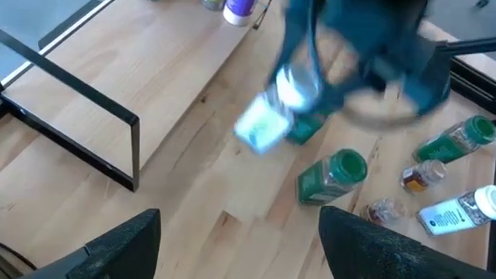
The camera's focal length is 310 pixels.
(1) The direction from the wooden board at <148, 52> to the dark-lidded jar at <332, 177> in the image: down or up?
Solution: Down
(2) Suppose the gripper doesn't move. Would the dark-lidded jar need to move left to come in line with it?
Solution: Yes
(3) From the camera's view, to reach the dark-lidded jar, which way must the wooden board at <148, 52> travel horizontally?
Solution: Right
